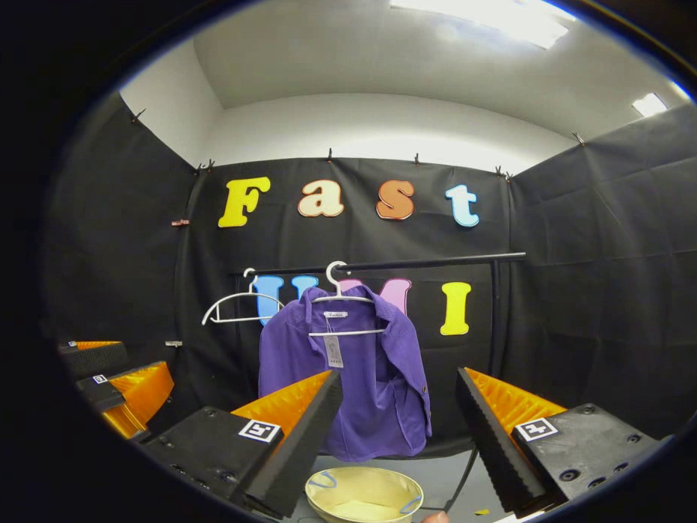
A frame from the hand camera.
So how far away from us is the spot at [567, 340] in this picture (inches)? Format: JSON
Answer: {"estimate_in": 24.6}
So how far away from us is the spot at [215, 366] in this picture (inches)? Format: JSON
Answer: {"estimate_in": 39.4}
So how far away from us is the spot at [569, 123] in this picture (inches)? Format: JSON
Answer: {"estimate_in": 52.6}
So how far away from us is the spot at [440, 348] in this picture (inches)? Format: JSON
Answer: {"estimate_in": 38.6}
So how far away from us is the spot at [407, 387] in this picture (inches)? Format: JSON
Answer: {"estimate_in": 21.8}
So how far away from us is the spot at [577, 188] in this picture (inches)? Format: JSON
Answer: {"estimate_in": 26.5}
